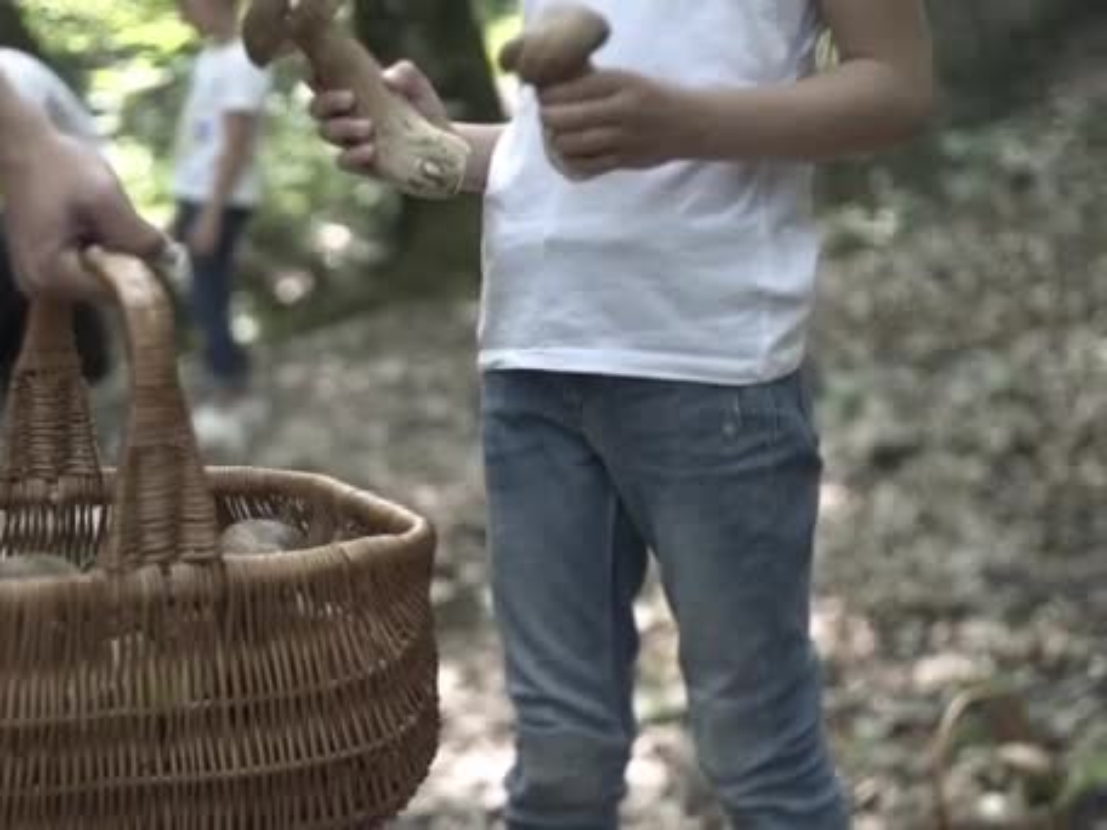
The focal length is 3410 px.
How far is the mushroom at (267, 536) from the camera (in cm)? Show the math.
Endpoints: (220, 538), (303, 534)
Physical span ≈ 4.7 cm
Apparent span = sqrt((303 - 220)^2 + (538 - 534)^2) = 83 px
Depth = focal length * physical span / apparent span = 3410 * 4.7 / 83 = 193.1 cm
